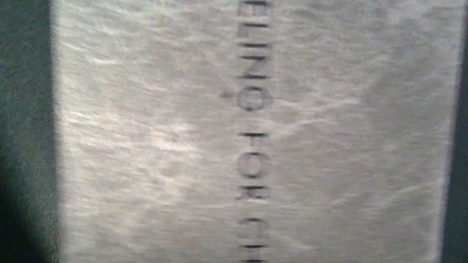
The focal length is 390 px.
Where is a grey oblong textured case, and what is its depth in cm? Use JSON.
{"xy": [255, 94], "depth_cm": 5.9}
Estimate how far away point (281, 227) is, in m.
0.06
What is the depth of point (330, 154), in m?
0.06
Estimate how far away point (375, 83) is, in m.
0.06
